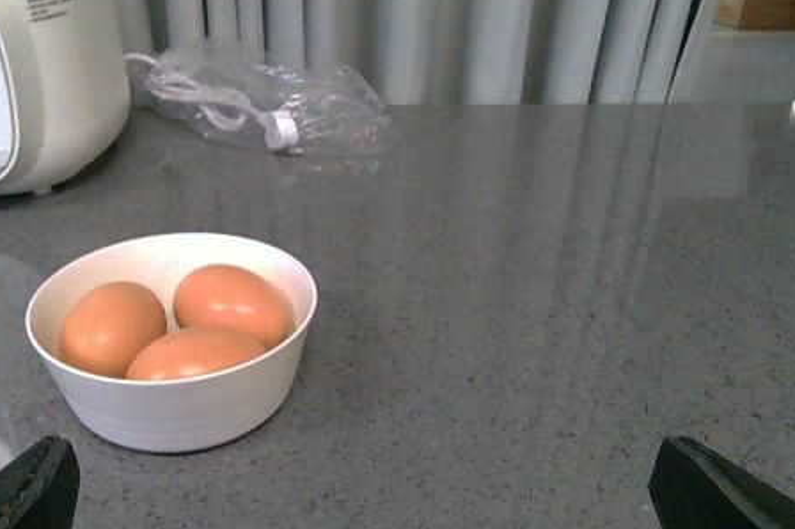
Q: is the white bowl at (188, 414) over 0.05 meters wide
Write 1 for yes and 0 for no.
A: 1
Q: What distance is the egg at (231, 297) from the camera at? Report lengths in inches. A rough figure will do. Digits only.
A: 12
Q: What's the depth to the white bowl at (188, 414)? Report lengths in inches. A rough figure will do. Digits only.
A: 10
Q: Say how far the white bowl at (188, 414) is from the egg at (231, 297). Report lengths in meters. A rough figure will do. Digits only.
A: 0.07
